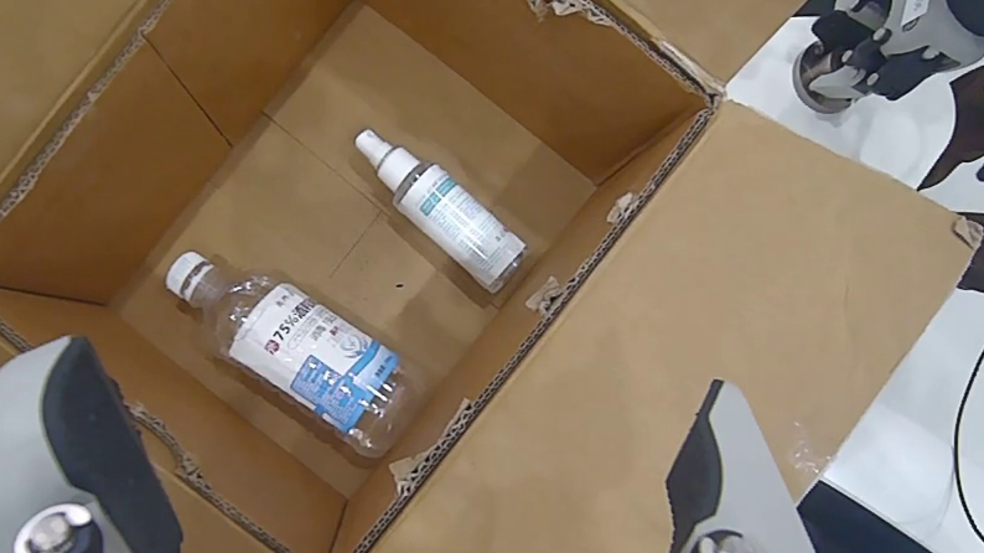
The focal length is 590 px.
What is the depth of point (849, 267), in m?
0.233
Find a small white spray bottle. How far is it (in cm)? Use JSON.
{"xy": [439, 205], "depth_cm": 38.8}
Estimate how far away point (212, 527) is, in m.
0.252
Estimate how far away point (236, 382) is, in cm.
41.8
